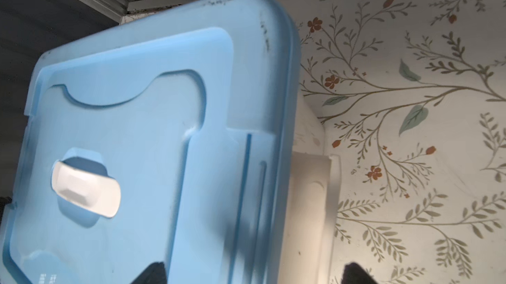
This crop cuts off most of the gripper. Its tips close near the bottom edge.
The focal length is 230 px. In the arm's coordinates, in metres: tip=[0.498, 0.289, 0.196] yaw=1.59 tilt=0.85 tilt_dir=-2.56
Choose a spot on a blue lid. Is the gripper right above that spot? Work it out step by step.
Blue lid: at (161, 105)
Going straight down, the gripper lands at: (253, 274)
Offset right in the image ≈ -0.062 m
Offset up in the image ≈ 0.081 m
Image right, in the arm's axes = (cos(yaw), sin(yaw)) = (cos(1.59), sin(1.59)) = (-0.019, 1.000)
Image up, in the arm's axes = (-sin(yaw), cos(yaw)) = (-1.000, -0.019)
Move = offset right * image right + offset up * image up = -0.062 * (-0.019, 1.000) + 0.081 * (-1.000, -0.019) = (-0.080, -0.064) m
Target = tip + move = (0.498, 0.289) + (-0.080, -0.064) = (0.418, 0.225) m
Length of the move = sqrt((-0.080)^2 + (-0.064)^2) = 0.102 m
Lined up (within 0.02 m)? 0.102 >= 0.02, so no
